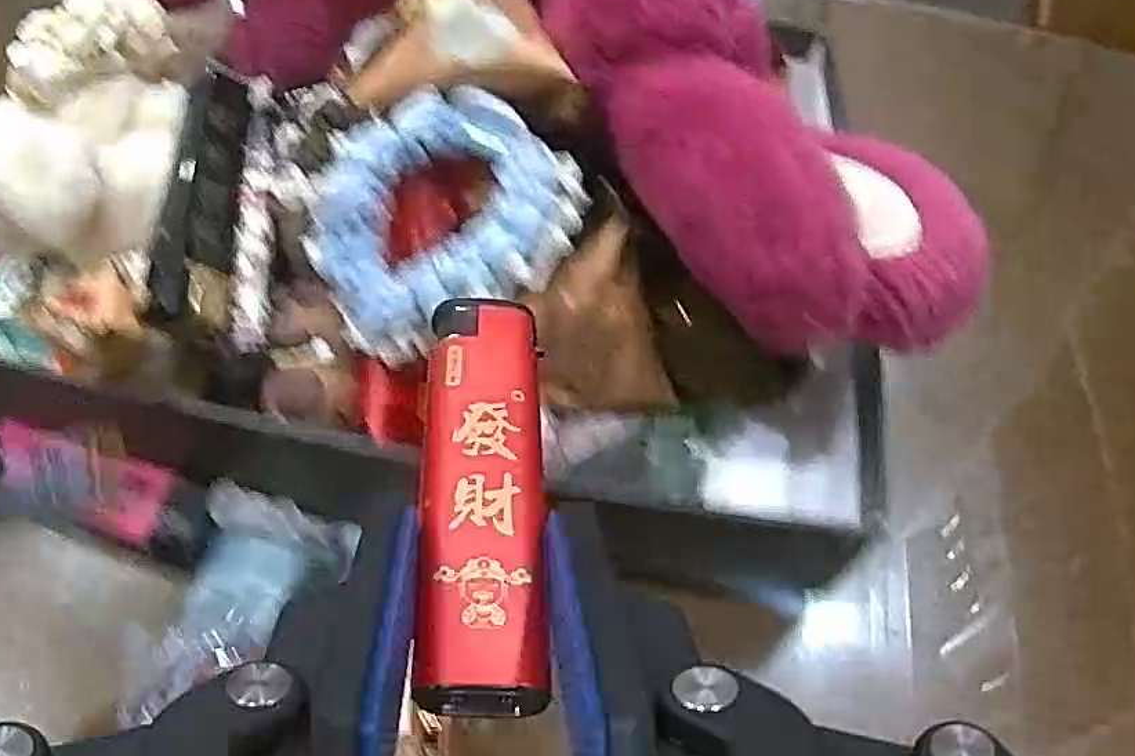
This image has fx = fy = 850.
- In this photo, which way should my eyes move to go from the red lighter to the magenta plush toy, left or right?
- Right
- Which way does the magenta plush toy slide in the picture if it's pulled toward the red lighter, left or right?
- Left
